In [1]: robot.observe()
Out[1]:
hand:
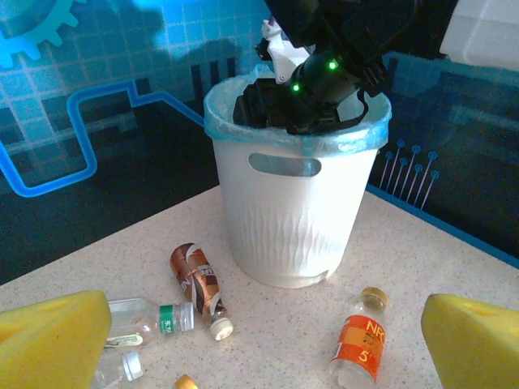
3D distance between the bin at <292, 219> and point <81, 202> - 16 inches.
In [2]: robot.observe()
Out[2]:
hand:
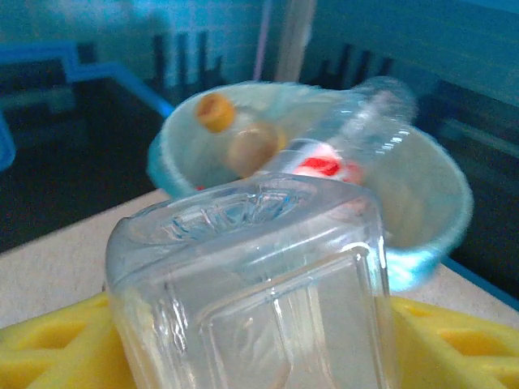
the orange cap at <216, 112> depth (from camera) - 10 inches.
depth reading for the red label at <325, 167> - 10 inches.
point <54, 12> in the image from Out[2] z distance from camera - 15 inches.
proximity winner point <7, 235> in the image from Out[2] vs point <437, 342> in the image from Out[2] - Point <437, 342> in the image from Out[2].
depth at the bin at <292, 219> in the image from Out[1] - 18 inches.
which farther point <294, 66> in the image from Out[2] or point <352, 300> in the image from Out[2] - Point <294, 66> in the image from Out[2].
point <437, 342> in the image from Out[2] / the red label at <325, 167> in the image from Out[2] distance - 8 inches.
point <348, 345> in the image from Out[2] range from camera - 3 inches.
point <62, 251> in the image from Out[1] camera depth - 24 inches.
